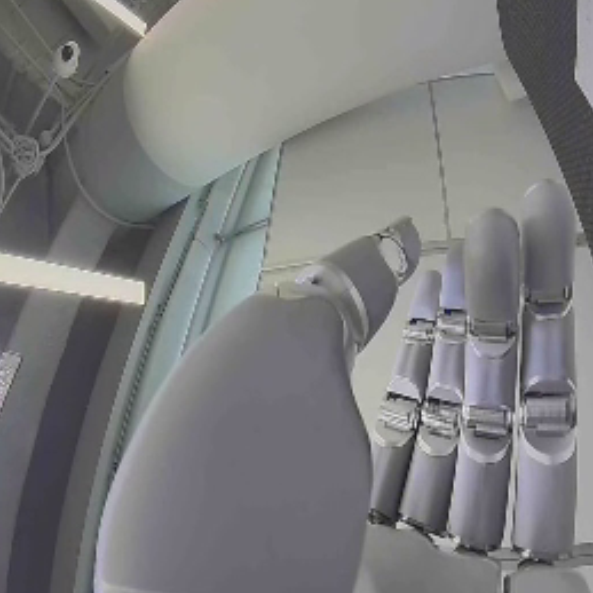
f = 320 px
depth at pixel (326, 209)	1.45 meters
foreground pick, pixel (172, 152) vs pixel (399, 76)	Pixel (399, 76)
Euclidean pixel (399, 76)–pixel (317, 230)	0.65 meters
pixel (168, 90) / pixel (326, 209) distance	0.85 meters
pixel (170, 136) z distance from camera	1.42 meters
